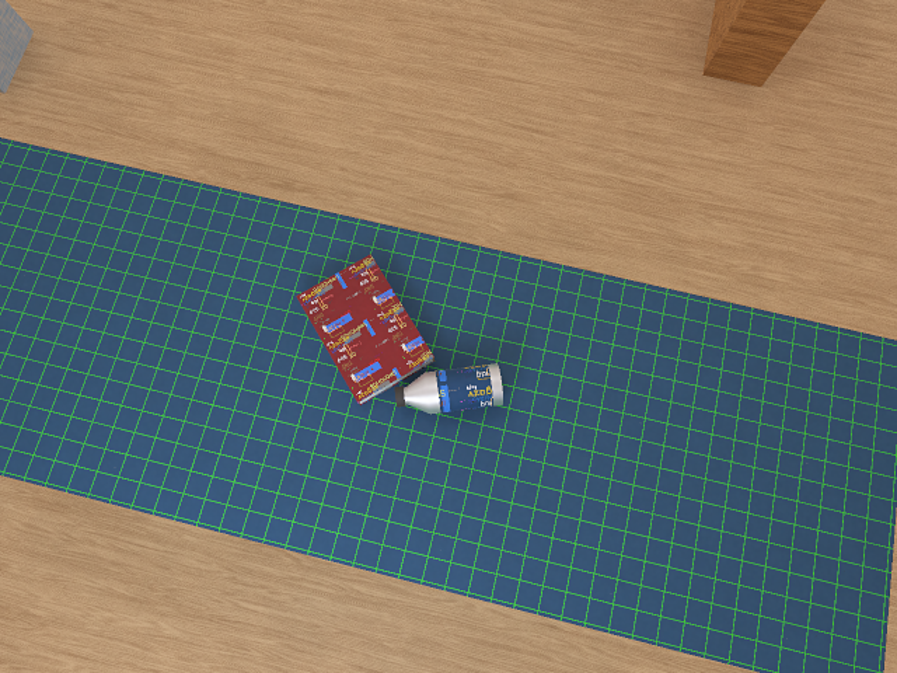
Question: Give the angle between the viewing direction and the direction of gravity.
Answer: 14 degrees

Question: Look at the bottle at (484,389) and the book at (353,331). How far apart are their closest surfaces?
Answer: 9 millimetres

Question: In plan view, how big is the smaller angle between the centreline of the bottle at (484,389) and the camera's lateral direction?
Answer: 7 degrees

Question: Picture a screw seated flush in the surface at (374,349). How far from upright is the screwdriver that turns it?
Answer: 0 degrees

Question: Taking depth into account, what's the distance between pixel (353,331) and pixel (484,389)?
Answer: 219 millimetres

